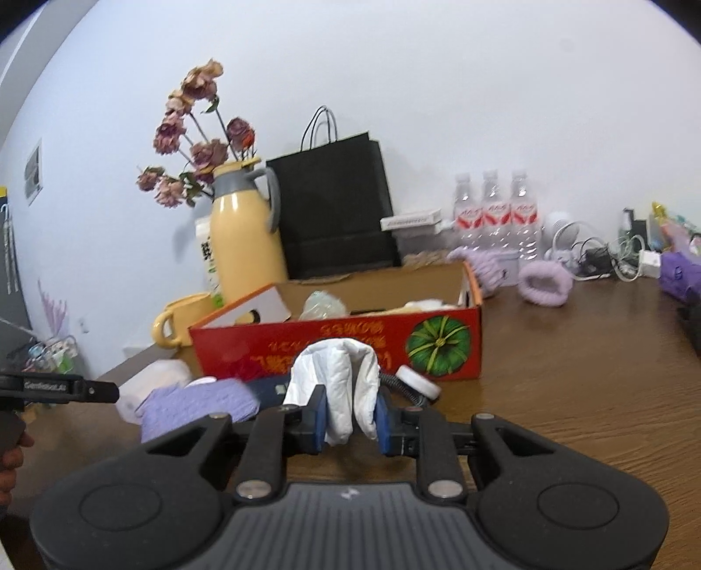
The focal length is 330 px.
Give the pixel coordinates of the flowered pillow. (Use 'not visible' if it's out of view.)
not visible
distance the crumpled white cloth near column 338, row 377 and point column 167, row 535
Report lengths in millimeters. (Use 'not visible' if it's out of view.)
approximately 94 millimeters
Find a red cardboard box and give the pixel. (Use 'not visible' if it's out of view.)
column 241, row 346
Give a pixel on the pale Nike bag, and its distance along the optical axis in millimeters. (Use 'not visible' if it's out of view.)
not visible
